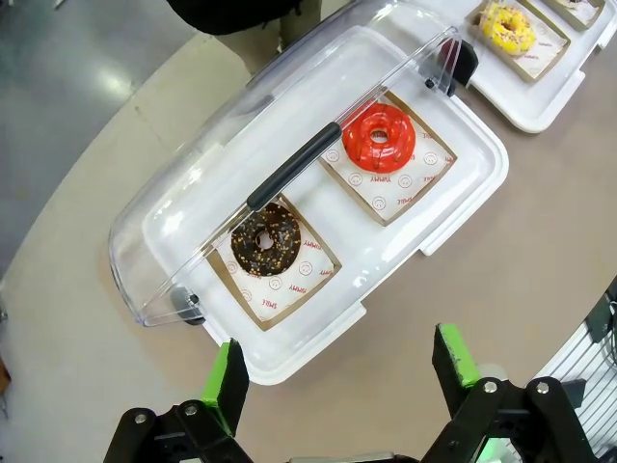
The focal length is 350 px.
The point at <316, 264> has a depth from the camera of 0.447 m.
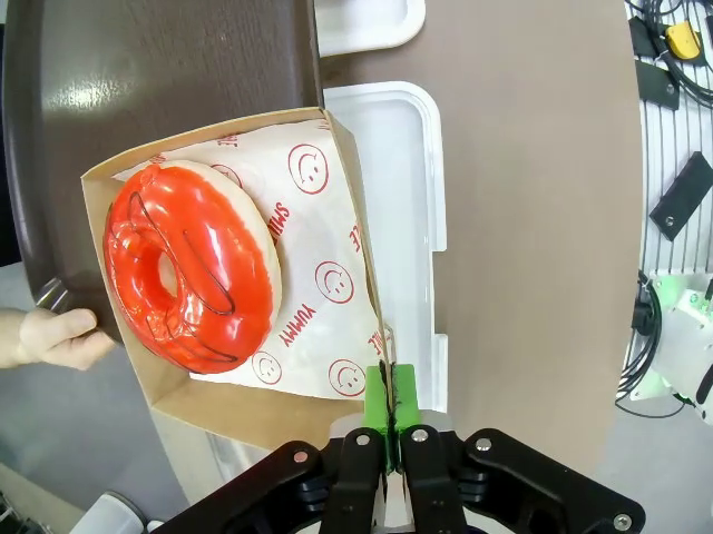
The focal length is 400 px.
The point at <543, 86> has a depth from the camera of 0.373 m.
